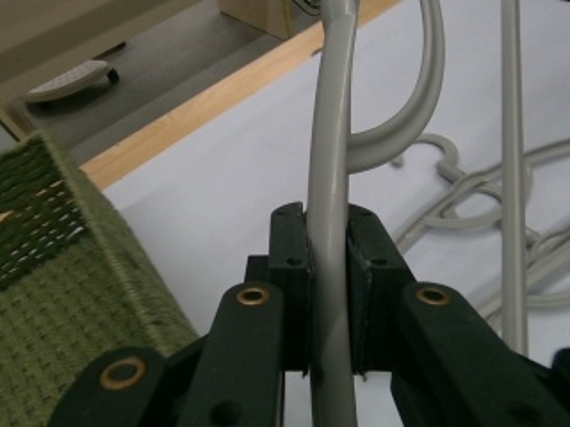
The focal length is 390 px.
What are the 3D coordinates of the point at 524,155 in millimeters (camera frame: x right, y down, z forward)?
(224, -54, 361)

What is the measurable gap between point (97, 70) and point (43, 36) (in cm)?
51.6

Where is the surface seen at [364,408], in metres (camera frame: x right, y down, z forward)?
(0.053, 0.132, 0.260)

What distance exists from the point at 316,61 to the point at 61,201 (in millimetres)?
361

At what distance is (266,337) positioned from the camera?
0.204 ft

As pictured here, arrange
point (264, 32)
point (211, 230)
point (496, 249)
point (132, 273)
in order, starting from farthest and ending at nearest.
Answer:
1. point (264, 32)
2. point (211, 230)
3. point (496, 249)
4. point (132, 273)

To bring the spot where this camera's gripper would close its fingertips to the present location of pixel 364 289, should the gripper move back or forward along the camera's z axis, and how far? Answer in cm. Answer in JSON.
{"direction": "back", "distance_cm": 3.4}

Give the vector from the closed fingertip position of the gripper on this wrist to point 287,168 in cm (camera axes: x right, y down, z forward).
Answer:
(-0.6, -5.6, 29.8)

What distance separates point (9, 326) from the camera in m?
0.341

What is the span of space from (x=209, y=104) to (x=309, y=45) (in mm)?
177

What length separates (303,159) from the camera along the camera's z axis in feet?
1.368

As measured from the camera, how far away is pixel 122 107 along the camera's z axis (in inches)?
63.93

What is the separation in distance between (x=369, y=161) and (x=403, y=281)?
0.043 m

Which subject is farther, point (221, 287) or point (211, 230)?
point (211, 230)

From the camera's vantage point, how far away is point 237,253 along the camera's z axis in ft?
1.167

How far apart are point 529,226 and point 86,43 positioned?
1.397 meters

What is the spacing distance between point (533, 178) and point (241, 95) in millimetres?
366

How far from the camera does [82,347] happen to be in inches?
12.43

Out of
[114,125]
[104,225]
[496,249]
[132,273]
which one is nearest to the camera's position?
[132,273]

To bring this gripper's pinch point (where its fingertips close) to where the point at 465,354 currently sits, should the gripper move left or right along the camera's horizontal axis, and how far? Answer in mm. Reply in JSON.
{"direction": "right", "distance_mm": 18}

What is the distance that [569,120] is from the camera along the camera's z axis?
1.264 feet

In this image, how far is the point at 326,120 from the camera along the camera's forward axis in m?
0.095

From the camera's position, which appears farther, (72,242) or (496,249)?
(72,242)

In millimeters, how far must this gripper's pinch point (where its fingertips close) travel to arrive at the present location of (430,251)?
240

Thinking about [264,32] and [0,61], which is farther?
[264,32]

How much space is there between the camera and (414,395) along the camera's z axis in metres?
0.068

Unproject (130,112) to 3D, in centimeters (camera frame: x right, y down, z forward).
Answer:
(-63.7, -41.6, 158.7)
